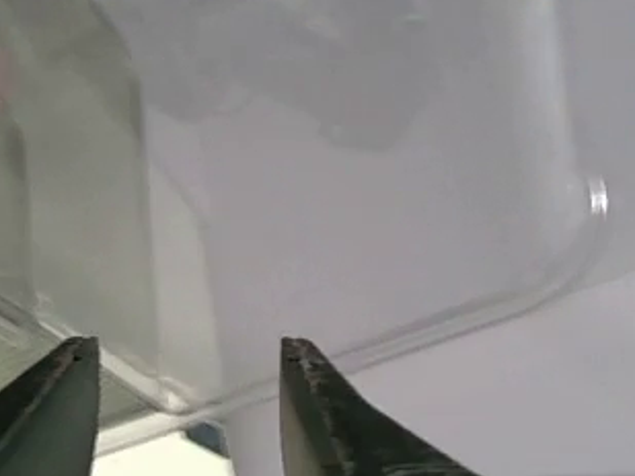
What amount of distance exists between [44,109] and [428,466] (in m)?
0.31

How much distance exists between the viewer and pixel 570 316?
2.727 ft

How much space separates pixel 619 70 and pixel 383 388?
0.45 m

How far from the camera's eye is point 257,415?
0.89 m

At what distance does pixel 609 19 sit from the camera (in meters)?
0.46

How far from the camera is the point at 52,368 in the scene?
0.389 ft

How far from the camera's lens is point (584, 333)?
821 mm

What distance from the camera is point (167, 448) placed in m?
0.68

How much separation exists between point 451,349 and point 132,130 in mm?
540

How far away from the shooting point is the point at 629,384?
791 millimetres

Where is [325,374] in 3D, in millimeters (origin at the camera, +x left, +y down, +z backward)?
(-1, 20, -121)

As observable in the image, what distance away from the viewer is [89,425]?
5.26 inches

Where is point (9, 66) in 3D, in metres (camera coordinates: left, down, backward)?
(0.132, -0.074, -0.335)

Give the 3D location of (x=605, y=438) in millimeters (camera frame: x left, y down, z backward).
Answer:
(-264, 186, -777)

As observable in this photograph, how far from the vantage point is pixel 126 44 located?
0.37 meters
